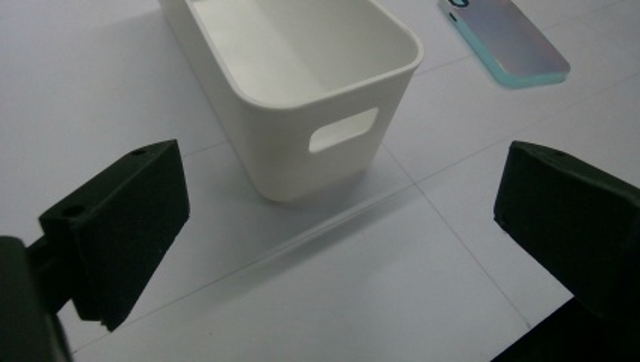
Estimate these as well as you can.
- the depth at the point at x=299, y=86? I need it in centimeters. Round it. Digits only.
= 27
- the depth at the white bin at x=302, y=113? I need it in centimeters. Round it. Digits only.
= 14
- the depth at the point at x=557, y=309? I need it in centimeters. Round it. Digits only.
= 19
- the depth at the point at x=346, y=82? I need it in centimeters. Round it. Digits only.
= 24
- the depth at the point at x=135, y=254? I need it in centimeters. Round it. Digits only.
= 7
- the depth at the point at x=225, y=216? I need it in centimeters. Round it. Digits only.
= 21
